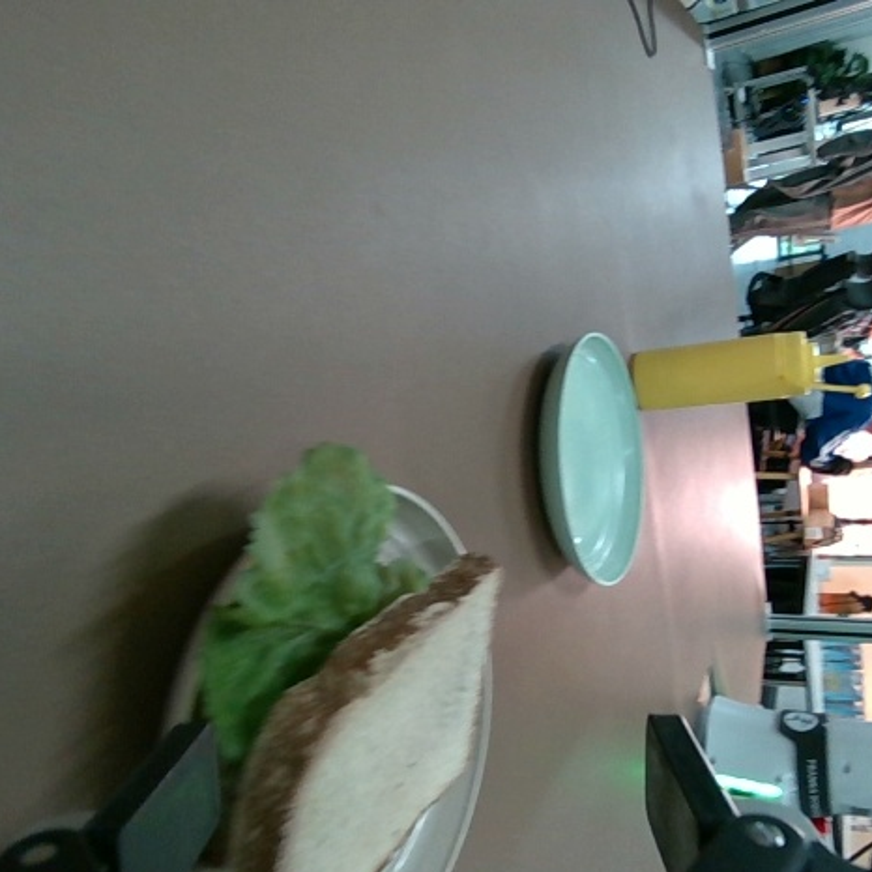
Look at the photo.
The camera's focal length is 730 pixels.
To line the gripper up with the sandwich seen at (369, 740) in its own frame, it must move 3.6 cm down.
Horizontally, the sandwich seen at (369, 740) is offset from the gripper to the left.
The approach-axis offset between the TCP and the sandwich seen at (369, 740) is 6.9 cm.
